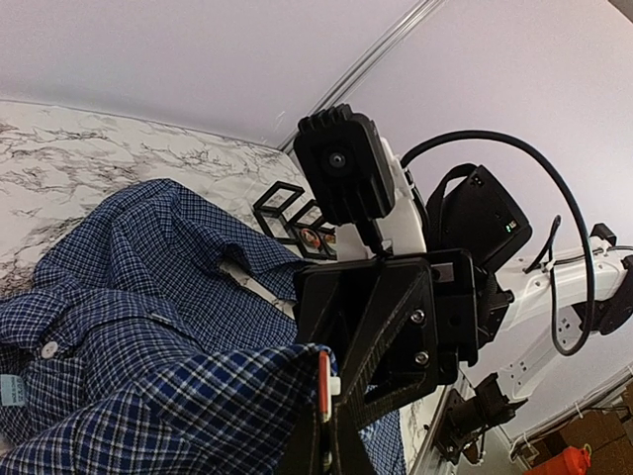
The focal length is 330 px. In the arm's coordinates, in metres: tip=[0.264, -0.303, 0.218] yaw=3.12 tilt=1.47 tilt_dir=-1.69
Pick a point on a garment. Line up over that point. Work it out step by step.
Garment: at (229, 388)
Going straight down, the gripper lands at: (270, 443)
Offset right in the image ≈ -0.024 m
Offset up in the image ≈ 0.010 m
Image right, in the arm's axes = (cos(yaw), sin(yaw)) = (cos(3.12), sin(3.12)) = (-1.000, 0.022)
Image up, in the arm's axes = (-sin(yaw), cos(yaw)) = (-0.022, -1.000)
Move = offset right × image right + offset up × image up = -0.024 × (-1.000, 0.022) + 0.010 × (-0.022, -1.000) = (0.024, -0.011) m
New position = tip + move = (0.264, -0.303) + (0.024, -0.011) = (0.288, -0.314) m
Length of the move = √(0.024² + (-0.011)²) = 0.026 m
Lined up already (within 0.02 m)? 0.026 ≥ 0.02, so no
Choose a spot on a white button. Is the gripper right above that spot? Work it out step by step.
White button: at (49, 350)
Going straight down, the gripper lands at: (270, 443)
Offset right in the image ≈ -0.102 m
Offset up in the image ≈ 0.050 m
Image right, in the arm's axes = (cos(yaw), sin(yaw)) = (cos(3.12), sin(3.12)) = (-1.000, 0.022)
Image up, in the arm's axes = (-sin(yaw), cos(yaw)) = (-0.022, -1.000)
Move = offset right × image right + offset up × image up = -0.102 × (-1.000, 0.022) + 0.050 × (-0.022, -1.000) = (0.101, -0.052) m
New position = tip + move = (0.264, -0.303) + (0.101, -0.052) = (0.365, -0.355) m
Length of the move = √(0.101² + (-0.052)²) = 0.114 m
Lined up (within 0.02 m)? 0.114 ≥ 0.02, so no
